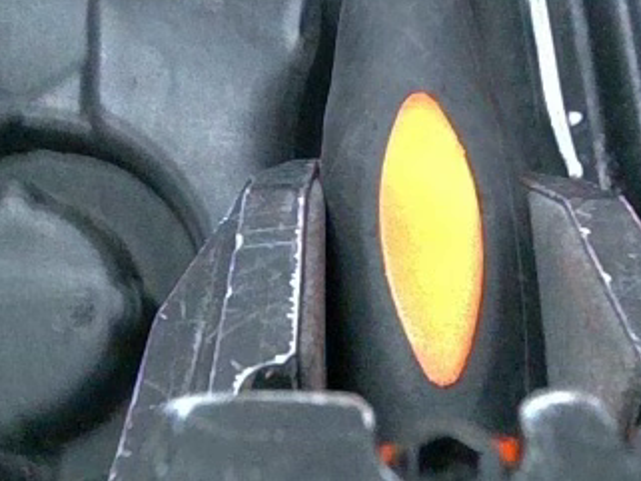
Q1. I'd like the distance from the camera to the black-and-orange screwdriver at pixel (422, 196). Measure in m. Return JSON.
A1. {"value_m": 0.085}

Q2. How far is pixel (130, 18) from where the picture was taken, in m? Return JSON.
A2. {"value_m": 0.111}

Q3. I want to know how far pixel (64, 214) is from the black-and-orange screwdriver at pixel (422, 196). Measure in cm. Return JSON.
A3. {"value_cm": 4.6}

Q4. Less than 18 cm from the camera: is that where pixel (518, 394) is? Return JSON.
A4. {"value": true}

